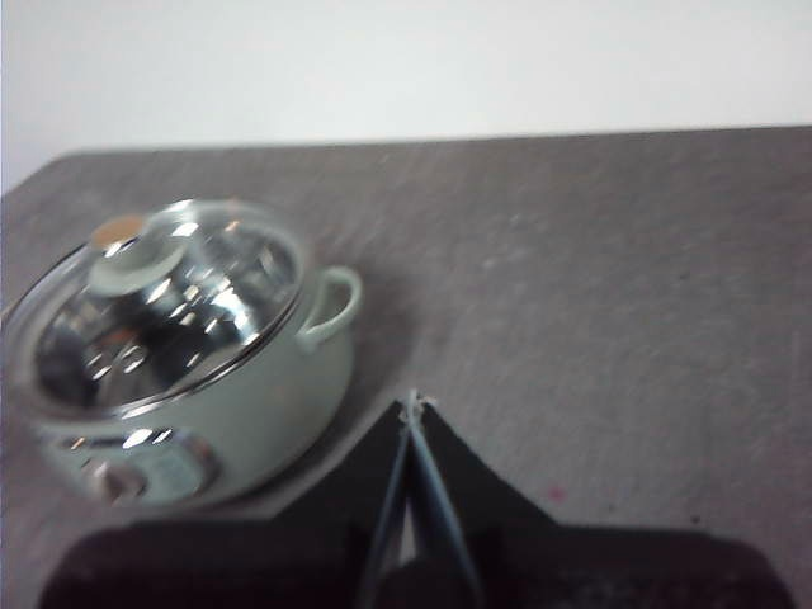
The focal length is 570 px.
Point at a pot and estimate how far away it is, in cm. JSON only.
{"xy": [179, 367], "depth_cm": 52.2}
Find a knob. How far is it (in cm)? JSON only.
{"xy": [114, 481], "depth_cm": 37.2}
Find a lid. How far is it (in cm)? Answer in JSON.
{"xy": [173, 292], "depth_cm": 50.4}
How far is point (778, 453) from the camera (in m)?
0.39
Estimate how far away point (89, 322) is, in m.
0.47
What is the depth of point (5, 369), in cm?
40.2
